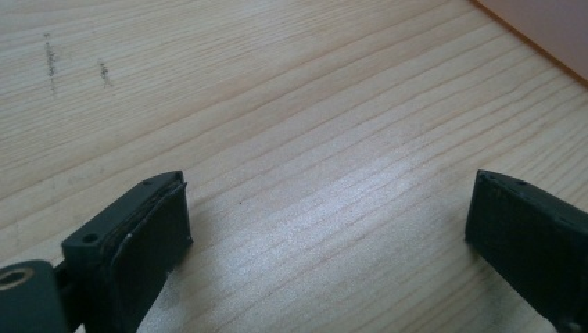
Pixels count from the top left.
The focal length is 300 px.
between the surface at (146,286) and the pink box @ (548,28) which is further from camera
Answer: That would be the pink box @ (548,28).
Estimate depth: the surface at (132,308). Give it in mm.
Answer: The camera is 62 mm from the surface at (132,308).
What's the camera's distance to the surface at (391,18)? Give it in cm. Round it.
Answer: 15 cm, roughly.
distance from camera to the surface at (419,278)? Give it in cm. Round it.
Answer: 10 cm or so.
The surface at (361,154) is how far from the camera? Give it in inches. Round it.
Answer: Depth: 5 in.
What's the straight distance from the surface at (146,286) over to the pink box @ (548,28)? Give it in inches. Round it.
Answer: Roughly 7 in in a straight line.
